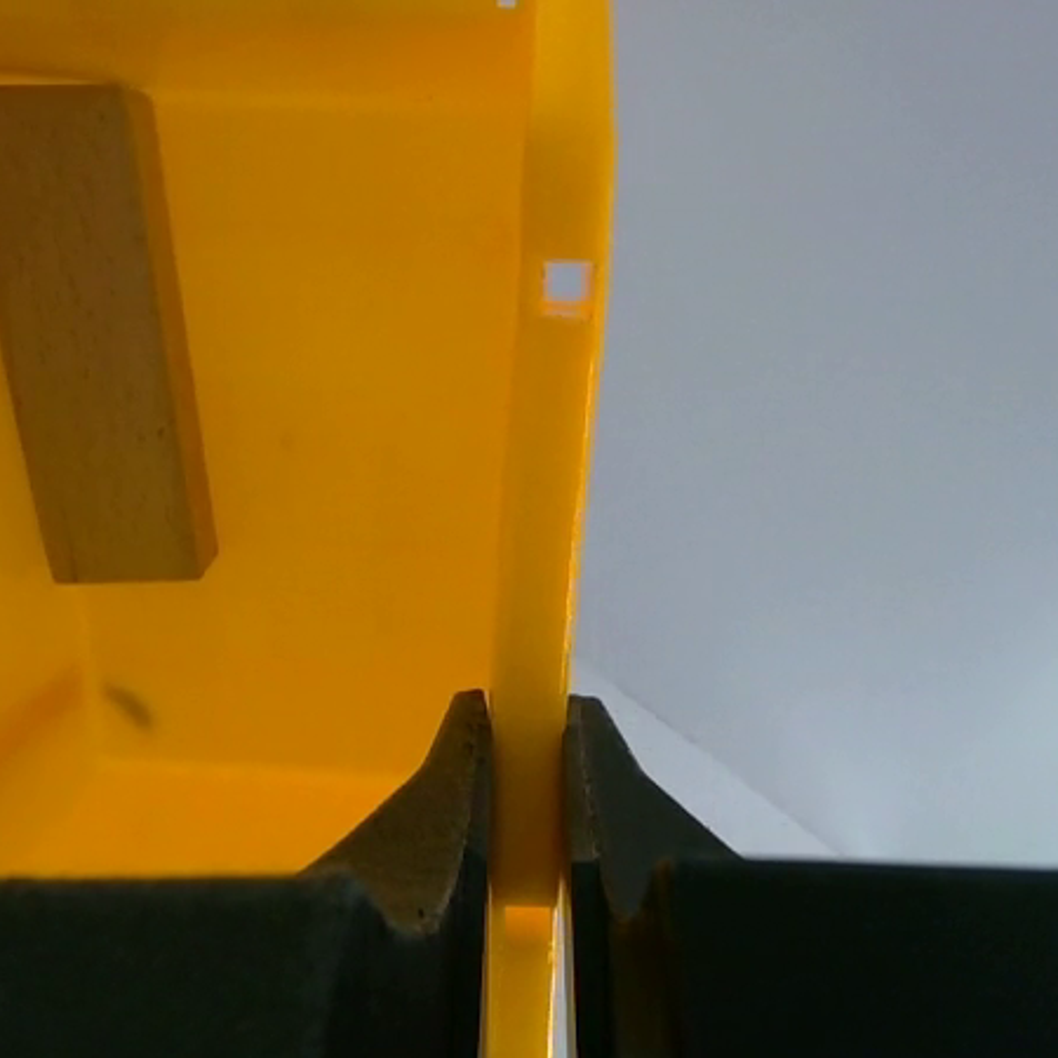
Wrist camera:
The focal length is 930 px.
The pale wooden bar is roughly 3.5 centimetres across.
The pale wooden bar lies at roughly 17.7 centimetres from the camera.
